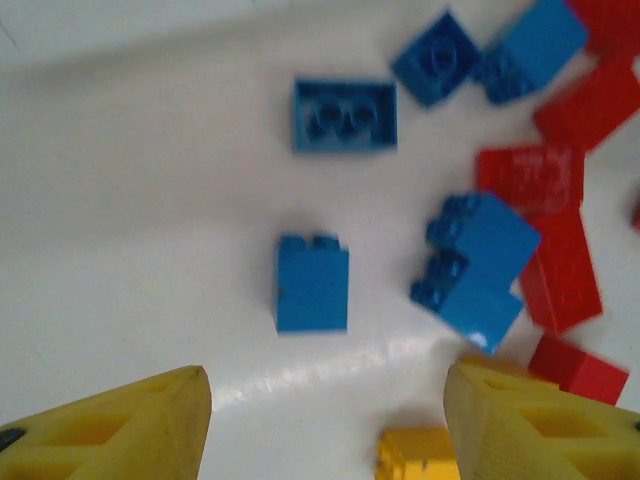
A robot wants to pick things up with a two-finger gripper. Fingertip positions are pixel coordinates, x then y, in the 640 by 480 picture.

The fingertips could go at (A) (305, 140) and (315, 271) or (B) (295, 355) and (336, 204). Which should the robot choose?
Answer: B

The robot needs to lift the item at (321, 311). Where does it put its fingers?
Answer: [[249, 276], [358, 277]]

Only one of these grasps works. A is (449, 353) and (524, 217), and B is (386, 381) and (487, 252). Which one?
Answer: A

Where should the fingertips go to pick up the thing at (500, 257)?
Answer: [[438, 346], [482, 185]]

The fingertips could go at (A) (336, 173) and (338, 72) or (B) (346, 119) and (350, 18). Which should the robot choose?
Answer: A

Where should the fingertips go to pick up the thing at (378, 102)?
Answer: [[337, 67], [339, 178]]

